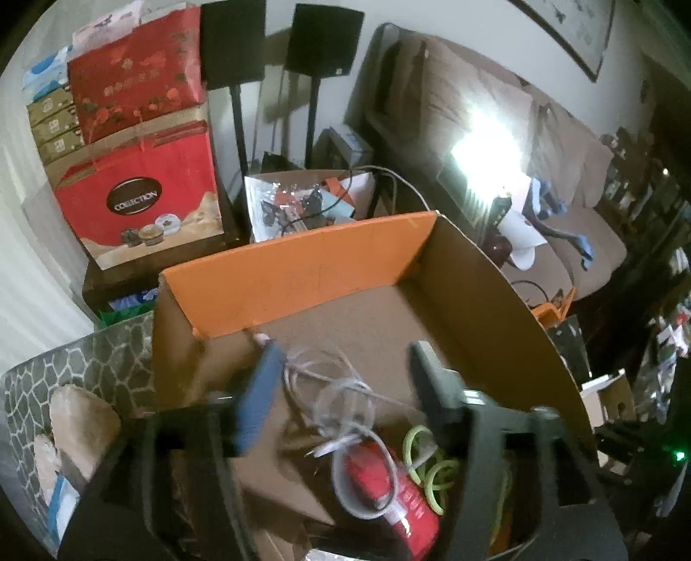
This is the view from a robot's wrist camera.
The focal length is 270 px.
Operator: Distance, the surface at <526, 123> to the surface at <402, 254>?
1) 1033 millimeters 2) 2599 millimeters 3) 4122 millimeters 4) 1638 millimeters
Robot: 1
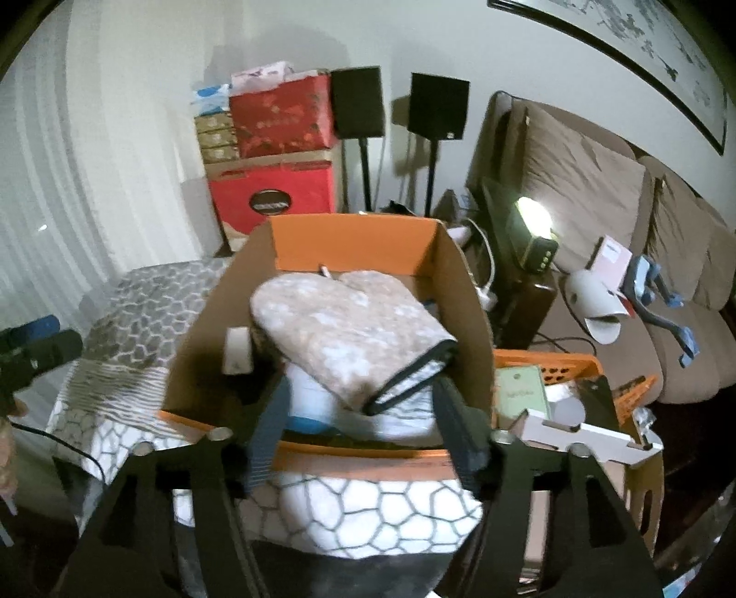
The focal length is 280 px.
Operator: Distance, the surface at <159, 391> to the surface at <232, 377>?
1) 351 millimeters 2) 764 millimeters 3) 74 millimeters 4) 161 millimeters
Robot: 4
